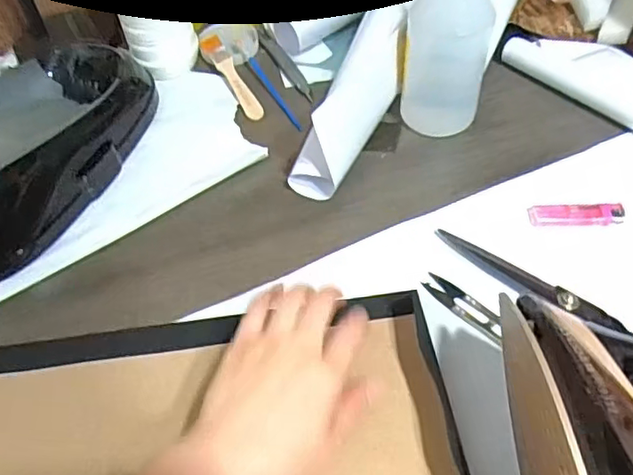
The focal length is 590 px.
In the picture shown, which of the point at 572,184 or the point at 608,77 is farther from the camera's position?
the point at 608,77

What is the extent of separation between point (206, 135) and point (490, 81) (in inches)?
12.11

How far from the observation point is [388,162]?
595mm

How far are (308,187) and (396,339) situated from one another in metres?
0.178

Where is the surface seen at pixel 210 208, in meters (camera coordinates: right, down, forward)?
(-0.102, -0.028, 0.564)

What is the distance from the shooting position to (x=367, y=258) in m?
0.510

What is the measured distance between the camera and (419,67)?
564mm

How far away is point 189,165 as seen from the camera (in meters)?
0.593

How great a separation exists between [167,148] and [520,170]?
356 mm

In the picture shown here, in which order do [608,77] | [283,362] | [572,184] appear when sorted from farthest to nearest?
[608,77], [572,184], [283,362]

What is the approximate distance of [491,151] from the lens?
0.600 metres

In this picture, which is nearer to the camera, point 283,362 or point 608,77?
point 283,362

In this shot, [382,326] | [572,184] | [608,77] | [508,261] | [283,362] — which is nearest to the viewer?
[283,362]

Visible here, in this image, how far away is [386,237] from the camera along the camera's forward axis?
52.5cm

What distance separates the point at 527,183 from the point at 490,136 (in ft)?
0.242

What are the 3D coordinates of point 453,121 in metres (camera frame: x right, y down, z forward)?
(0.138, -0.117, 0.601)

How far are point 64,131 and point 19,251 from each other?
0.120 meters

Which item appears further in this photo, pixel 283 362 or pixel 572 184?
pixel 572 184

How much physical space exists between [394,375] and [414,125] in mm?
279

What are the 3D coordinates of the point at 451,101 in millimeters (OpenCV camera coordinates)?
(132, -134, 588)

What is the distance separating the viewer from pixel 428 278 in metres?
0.499

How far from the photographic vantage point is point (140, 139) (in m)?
0.617

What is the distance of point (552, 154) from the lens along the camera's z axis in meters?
0.594
